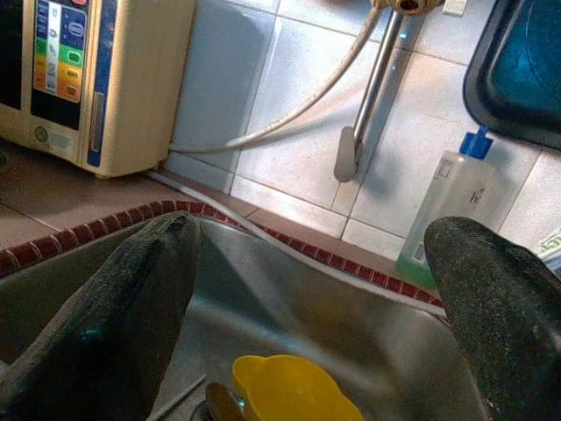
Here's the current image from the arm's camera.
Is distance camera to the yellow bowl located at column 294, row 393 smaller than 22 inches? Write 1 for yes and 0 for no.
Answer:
1
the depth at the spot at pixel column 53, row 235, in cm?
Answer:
Somewhere near 32.3 centimeters.
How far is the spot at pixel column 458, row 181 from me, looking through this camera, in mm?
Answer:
That's 419 millimeters.
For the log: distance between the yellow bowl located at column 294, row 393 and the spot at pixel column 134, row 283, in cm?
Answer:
~37.8 centimeters
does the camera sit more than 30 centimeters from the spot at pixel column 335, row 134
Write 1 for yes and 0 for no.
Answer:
1
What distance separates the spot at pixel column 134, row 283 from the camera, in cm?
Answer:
Roughly 6.4 centimeters.
